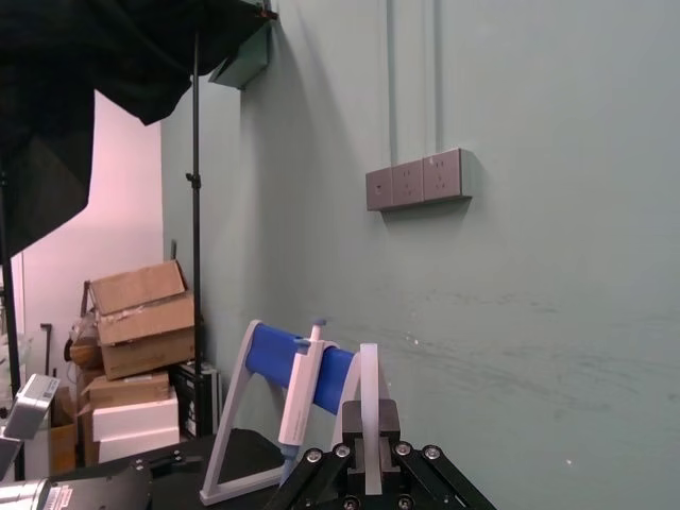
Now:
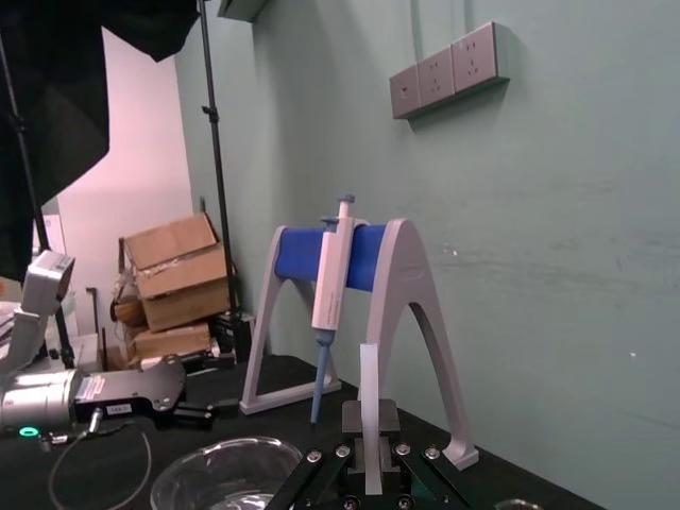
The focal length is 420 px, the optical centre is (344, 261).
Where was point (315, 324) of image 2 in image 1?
[281, 439]
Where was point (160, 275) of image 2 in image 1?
[124, 322]
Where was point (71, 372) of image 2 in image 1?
[42, 482]
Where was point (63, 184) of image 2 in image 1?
[36, 236]
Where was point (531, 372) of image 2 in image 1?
[480, 465]
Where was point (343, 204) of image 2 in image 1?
[315, 327]
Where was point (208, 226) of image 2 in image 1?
[178, 275]
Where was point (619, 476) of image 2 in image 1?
out of view
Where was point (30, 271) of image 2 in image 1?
[19, 400]
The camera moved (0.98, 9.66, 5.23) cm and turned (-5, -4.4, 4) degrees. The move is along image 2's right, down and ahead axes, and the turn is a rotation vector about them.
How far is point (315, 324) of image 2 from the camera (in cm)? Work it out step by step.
Same point in image 1: (281, 439)
Lens distortion: small
Corrected for the turn = (281, 439) rotated by (5, 4.4, -4) degrees = (326, 399)
Disparity in y = 399 - 324 = 75 px
Pixels from centre = 399 - 261 = 138 px
Depth = (focal length · move down - pixels from centre · move ahead) / disparity = (420 · 9.66 - 138 · 5.23) / 75 = (4057.2 - 721.74) / 75 = 3335.46 / 75 = 44.5 cm
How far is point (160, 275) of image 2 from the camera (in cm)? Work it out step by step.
Same point in image 1: (124, 322)
Lens distortion: small
Corrected for the turn = (124, 322) rotated by (5, 4.4, -4) degrees = (169, 297)
Disparity in y = 297 - 275 = 22 px
Pixels from centre = 297 - 261 = 36 px
Depth = (focal length · move down - pixels from centre · move ahead) / disparity = (420 · 9.66 - 36 · 5.23) / 22 = (4057.2 - 188.28) / 22 = 3868.92 / 22 = 175.9 cm
